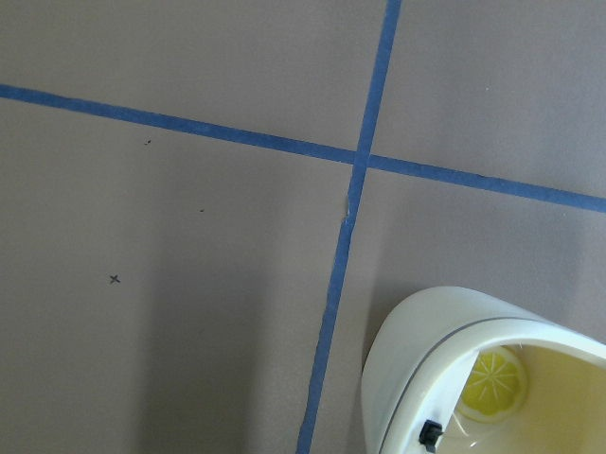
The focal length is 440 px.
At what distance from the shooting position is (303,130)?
32.5 cm

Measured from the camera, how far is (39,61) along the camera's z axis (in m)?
0.328

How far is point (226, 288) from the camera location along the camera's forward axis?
0.333 meters

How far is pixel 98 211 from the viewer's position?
1.092 feet

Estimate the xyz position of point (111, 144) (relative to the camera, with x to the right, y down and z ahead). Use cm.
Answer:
(-14.5, -6.1, 33.0)

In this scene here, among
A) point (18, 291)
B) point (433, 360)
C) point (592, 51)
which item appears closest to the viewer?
point (433, 360)

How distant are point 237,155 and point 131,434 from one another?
0.233 m

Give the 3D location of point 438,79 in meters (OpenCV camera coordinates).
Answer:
(0.098, -0.107, 0.320)

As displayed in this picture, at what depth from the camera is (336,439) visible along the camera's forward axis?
1.106ft

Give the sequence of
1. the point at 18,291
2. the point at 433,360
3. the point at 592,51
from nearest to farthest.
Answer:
the point at 433,360 < the point at 592,51 < the point at 18,291

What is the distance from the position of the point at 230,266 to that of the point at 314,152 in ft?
0.350

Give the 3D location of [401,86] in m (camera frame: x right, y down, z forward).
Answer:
(0.071, -0.102, 0.321)

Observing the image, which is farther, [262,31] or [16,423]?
[16,423]

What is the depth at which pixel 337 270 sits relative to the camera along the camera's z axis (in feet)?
1.083

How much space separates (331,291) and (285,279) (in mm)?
36

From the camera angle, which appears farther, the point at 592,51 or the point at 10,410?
the point at 10,410

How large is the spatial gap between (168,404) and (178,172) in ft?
0.589

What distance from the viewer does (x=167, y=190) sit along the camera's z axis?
1.084ft

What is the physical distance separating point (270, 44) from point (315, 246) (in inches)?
6.02

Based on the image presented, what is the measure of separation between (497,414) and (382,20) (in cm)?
30.3

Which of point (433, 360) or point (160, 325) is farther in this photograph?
point (160, 325)

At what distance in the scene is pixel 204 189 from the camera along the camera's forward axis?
1.081 ft

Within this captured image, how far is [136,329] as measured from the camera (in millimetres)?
337
